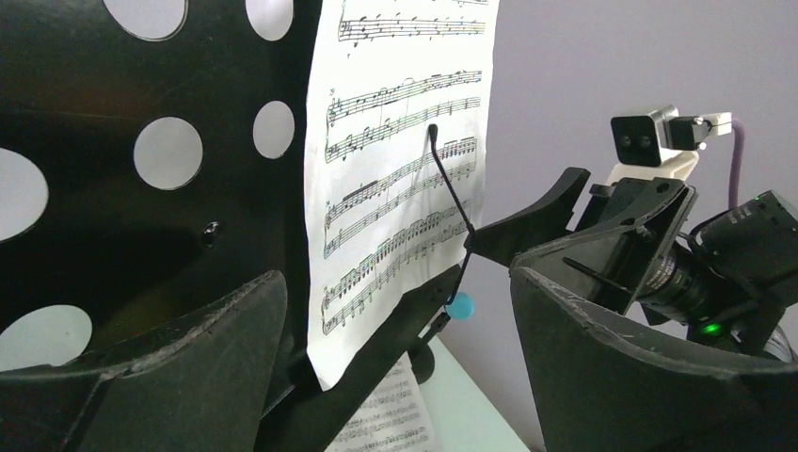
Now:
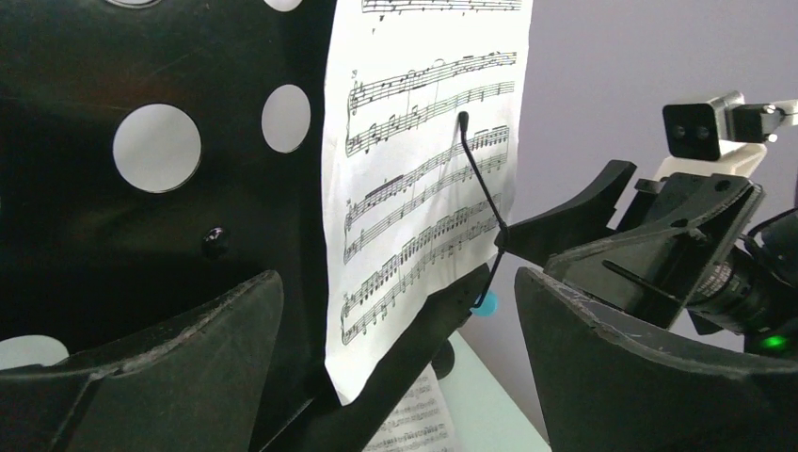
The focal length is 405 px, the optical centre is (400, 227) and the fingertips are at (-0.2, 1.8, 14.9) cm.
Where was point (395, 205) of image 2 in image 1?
[371, 208]
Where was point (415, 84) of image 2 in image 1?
[387, 100]
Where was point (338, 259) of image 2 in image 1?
[318, 254]
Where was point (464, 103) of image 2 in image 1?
[433, 116]
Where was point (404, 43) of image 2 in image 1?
[376, 64]
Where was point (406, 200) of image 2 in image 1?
[380, 203]
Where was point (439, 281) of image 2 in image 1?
[414, 280]
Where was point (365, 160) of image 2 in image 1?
[342, 166]
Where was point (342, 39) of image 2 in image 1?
[321, 62]
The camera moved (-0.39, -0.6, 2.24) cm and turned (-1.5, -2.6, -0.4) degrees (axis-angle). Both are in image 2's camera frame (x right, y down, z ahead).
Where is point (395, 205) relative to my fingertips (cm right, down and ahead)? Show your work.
Same point in image 1: (371, 208)
Lens distortion: small
Corrected for the turn = (371, 208) rotated by (1.5, 2.6, 0.4) degrees = (390, 197)
Parallax in y = 197 - 205 = -8 px, too small to triangulate
Depth: about 20.9 cm
Right of the camera = (x - centre x) * depth / focal length = (395 - 400) * 20.9 / 405 = -0.3 cm
Down from the camera = (y - centre y) * depth / focal length = (205 - 227) * 20.9 / 405 = -1.1 cm
Offset = (right, down, depth) - fingertips = (-0.3, -1.1, 20.9) - (-0.2, 1.8, 14.9) = (-0.1, -2.9, 6.0) cm
Between the fingers? no
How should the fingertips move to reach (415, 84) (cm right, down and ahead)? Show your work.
Same point in image 1: (387, 100)
Lens distortion: small
Corrected for the turn = (387, 100) rotated by (1.5, 2.6, 0.4) degrees = (406, 88)
Parallax in x = 406 - 415 = -9 px, too small to triangulate
Depth: about 18.5 cm
Right of the camera = (x - centre x) * depth / focal length = (415 - 400) * 18.5 / 405 = 0.7 cm
Down from the camera = (y - centre y) * depth / focal length = (84 - 227) * 18.5 / 405 = -6.5 cm
Offset = (right, down, depth) - fingertips = (0.7, -6.5, 18.5) - (-0.2, 1.8, 14.9) = (0.9, -8.3, 3.6) cm
Between the fingers? no
